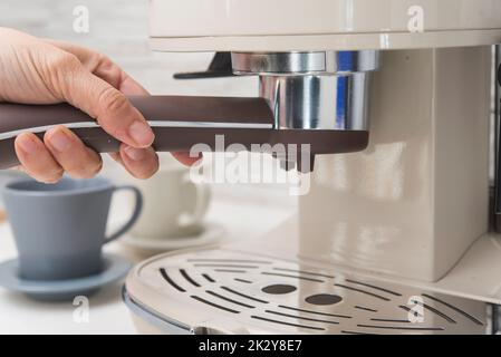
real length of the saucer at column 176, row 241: 0.095 m
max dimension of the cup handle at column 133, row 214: 0.053 m
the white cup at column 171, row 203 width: 0.073 m
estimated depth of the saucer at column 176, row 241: 1.092 m
